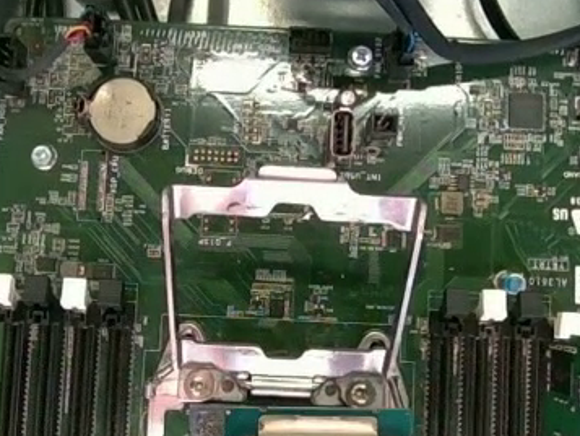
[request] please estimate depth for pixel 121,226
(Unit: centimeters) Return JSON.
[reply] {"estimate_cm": 19.2}
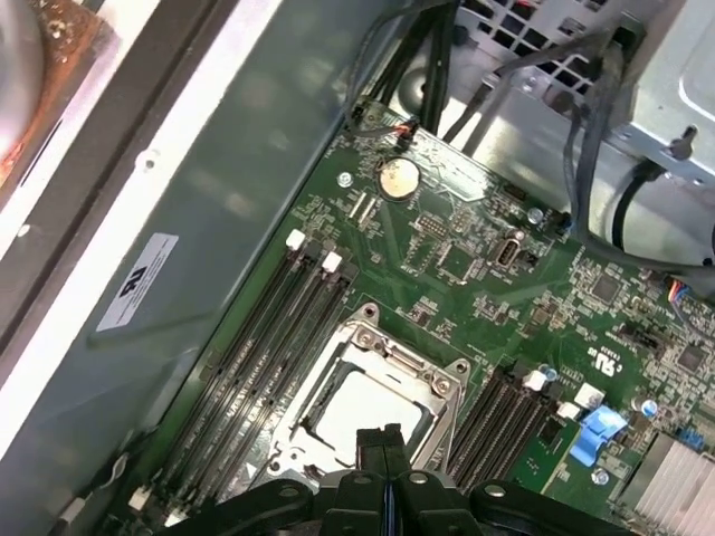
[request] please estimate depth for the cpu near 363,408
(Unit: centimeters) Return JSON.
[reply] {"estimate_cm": 22.1}
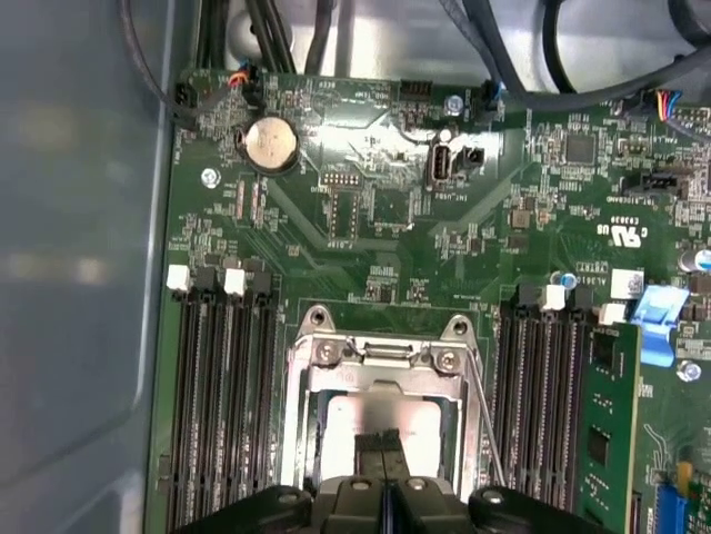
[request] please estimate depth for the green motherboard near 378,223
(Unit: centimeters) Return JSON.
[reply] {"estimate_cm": 17.4}
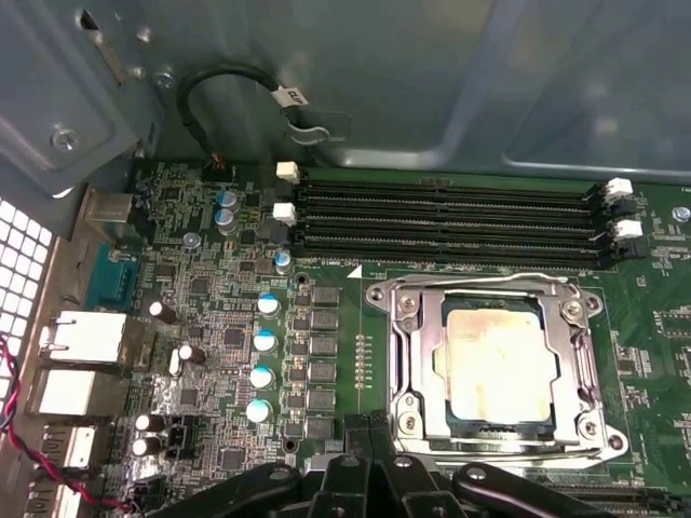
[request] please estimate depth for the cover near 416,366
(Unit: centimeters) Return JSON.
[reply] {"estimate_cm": 16.8}
